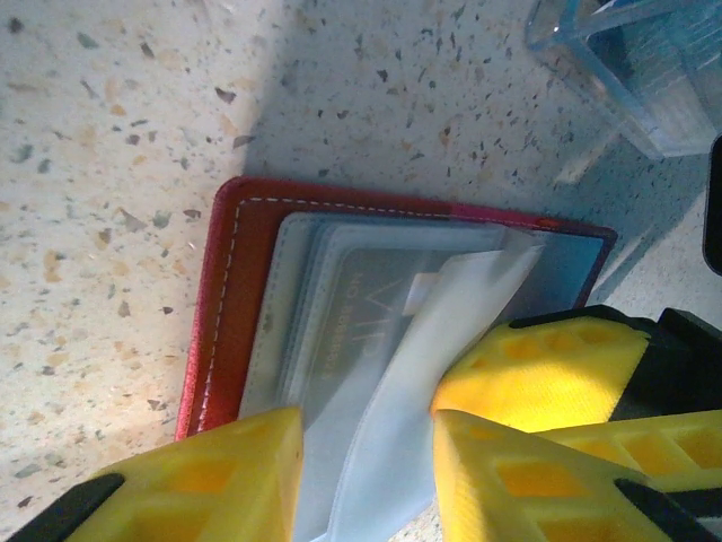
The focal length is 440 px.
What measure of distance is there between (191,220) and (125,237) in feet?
0.034

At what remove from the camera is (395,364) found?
11.1 centimetres

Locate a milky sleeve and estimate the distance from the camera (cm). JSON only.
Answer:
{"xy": [389, 408], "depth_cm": 11.8}

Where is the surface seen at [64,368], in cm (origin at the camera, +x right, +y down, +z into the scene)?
(-4.9, 1.6, 7.1)

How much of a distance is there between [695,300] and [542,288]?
0.265 m

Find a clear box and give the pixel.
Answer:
(632, 68)

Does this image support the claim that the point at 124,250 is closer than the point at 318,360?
Yes

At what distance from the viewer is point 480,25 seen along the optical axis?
0.302 feet

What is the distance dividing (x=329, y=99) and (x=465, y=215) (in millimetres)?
49

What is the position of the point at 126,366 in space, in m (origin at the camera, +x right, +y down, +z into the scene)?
(-0.042, 0.017, 0.078)

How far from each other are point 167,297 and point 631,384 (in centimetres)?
12.9

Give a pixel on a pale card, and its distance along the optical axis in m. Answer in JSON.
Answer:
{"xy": [340, 328], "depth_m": 0.092}

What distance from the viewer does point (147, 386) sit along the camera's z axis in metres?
0.082

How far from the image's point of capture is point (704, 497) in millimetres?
81

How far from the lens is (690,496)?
0.082m

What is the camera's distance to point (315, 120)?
0.079m

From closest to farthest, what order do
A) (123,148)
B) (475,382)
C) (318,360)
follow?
(123,148), (318,360), (475,382)

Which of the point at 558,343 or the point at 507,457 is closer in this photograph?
the point at 507,457

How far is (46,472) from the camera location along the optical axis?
0.077 m

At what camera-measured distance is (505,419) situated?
12.8 centimetres
